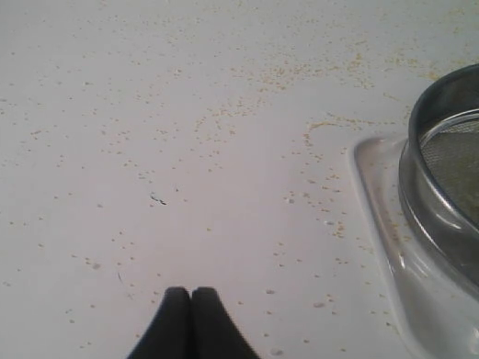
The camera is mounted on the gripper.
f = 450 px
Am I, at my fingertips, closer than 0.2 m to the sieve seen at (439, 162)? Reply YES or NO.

NO

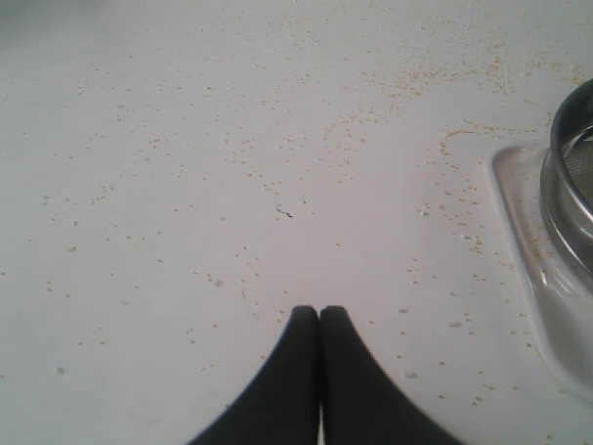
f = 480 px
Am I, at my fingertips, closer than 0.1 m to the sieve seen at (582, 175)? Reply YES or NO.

NO

